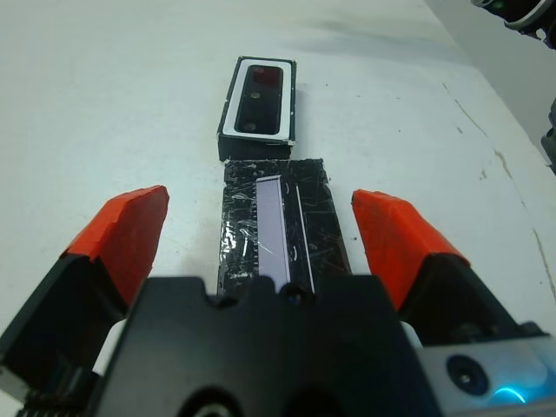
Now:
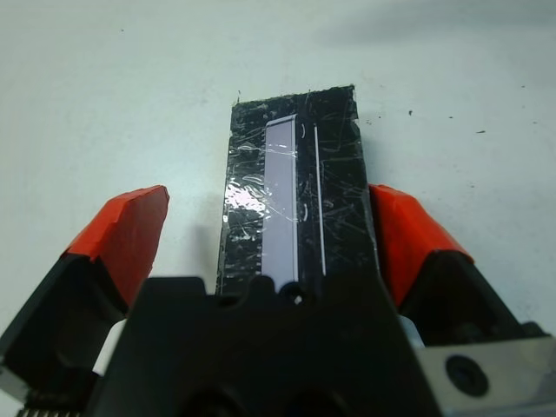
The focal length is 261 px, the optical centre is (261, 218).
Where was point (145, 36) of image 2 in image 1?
[178, 30]
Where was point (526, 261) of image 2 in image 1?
[370, 140]
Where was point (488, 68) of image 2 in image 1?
[366, 78]
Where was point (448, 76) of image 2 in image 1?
[347, 77]
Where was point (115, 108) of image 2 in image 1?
[153, 57]
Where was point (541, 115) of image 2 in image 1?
[387, 96]
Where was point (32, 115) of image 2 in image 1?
[87, 50]
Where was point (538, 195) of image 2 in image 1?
[379, 121]
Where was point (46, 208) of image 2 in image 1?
[96, 93]
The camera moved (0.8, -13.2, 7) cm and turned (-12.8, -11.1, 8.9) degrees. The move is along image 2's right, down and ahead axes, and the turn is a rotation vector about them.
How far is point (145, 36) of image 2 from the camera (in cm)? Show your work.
Match in image 1: (178, 30)
Lens distortion: small
Without the rotation = (178, 30) rotated by (12.8, 11.1, -8.9) degrees = (183, -46)
Disparity in y = -46 - 36 = -82 px
Pixels from centre = -46 - 218 = -264 px
Depth = (focal length × move down - pixels from centre × move ahead) / disparity = (261 × (-13.2) - (-264) × 7) / (-82) = (-3445.2 - (-1848)) / (-82) = -1597.2 / (-82) = 19.5 cm
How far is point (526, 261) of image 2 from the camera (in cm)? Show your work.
Match in image 1: (370, 140)
Lens distortion: too large to triangulate
Estimated depth ≈ 9.4 cm
